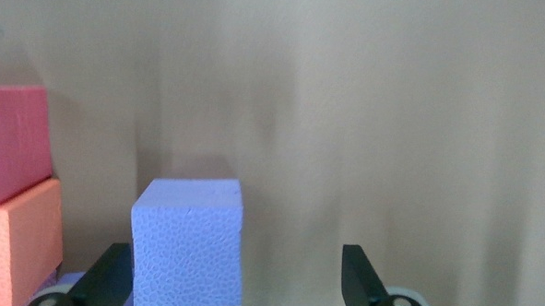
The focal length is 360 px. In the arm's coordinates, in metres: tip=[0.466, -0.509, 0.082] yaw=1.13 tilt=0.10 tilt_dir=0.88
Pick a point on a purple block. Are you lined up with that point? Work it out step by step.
Purple block: at (185, 220)
Spot straight below the gripper: (235, 249)
Offset right in the picture ≈ -0.024 m
Offset up in the picture ≈ 0.016 m
Picture right, in the arm's axes = (cos(yaw), sin(yaw)) = (cos(1.13), sin(1.13)) = (0.427, 0.904)
Picture up, in the arm's axes = (-sin(yaw), cos(yaw)) = (-0.904, 0.427)
Move = offset right * picture right + offset up * picture up = -0.024 * (0.427, 0.904) + 0.016 * (-0.904, 0.427) = (-0.025, -0.015) m
Goal = tip + move = (0.466, -0.509) + (-0.025, -0.015) = (0.441, -0.524) m
Distance to move = sqrt((-0.025)^2 + (-0.015)^2) = 0.029 m
Lined up (within 0.02 m)? 0.029 >= 0.02, so no
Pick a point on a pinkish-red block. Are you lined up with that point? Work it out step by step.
Pinkish-red block: at (5, 126)
Spot straight below the gripper: (235, 249)
Offset right in the picture ≈ -0.120 m
Offset up in the picture ≈ 0.063 m
Picture right, in the arm's axes = (cos(yaw), sin(yaw)) = (cos(1.13), sin(1.13)) = (0.427, 0.904)
Picture up, in the arm's axes = (-sin(yaw), cos(yaw)) = (-0.904, 0.427)
Move = offset right * picture right + offset up * picture up = -0.120 * (0.427, 0.904) + 0.063 * (-0.904, 0.427) = (-0.108, -0.082) m
Goal = tip + move = (0.466, -0.509) + (-0.108, -0.082) = (0.358, -0.591) m
Distance to move = sqrt((-0.108)^2 + (-0.082)^2) = 0.136 m
Lined up (within 0.02 m)? 0.136 >= 0.02, so no
